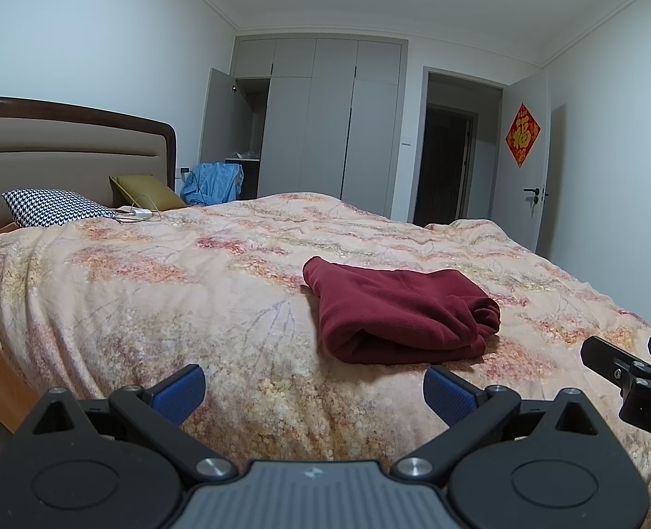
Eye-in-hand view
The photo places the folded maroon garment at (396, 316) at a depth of 13.6 inches.
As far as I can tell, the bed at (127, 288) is 16.7 inches from the camera.
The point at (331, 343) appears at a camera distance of 12.9 inches.
